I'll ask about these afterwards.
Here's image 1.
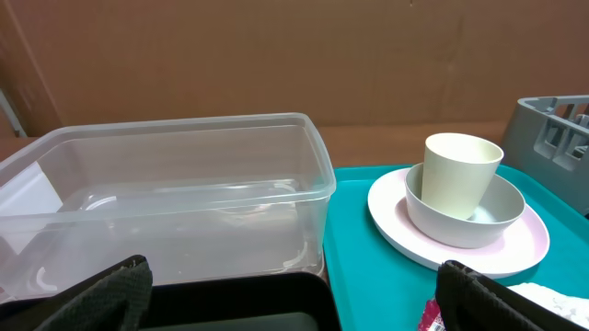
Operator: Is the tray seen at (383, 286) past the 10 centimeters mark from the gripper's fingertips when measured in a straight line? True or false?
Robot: True
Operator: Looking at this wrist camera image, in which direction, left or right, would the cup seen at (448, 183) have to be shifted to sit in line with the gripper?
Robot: Left
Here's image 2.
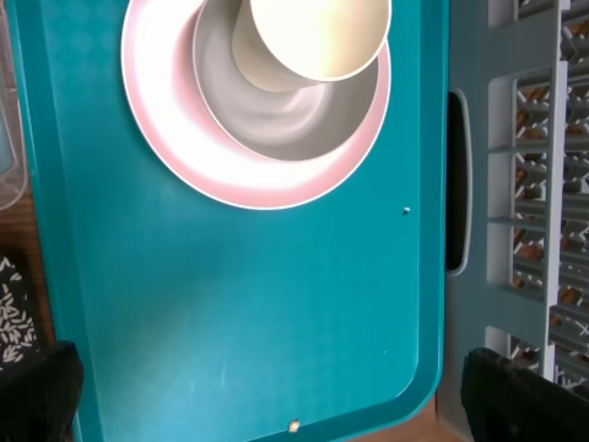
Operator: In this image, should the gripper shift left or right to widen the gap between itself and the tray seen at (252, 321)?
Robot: Right
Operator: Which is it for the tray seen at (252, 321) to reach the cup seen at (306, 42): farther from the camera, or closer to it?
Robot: Closer
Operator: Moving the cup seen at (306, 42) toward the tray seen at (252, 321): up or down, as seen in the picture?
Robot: Down
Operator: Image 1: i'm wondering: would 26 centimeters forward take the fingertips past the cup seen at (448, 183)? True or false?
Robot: True
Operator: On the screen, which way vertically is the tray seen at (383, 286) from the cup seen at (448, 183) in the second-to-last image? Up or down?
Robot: Down
